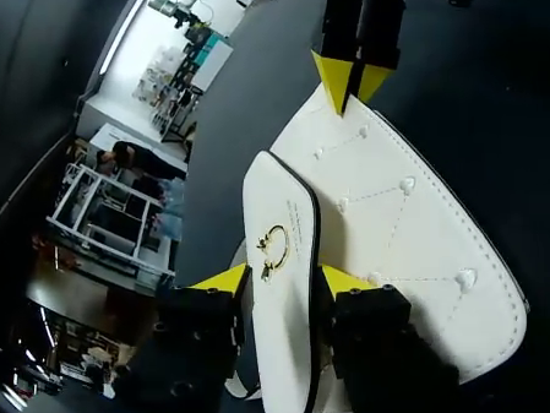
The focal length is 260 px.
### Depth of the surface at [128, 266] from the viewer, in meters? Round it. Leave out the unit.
2.8

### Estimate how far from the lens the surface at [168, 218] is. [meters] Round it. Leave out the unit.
3.1

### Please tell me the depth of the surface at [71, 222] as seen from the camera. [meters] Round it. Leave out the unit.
2.7

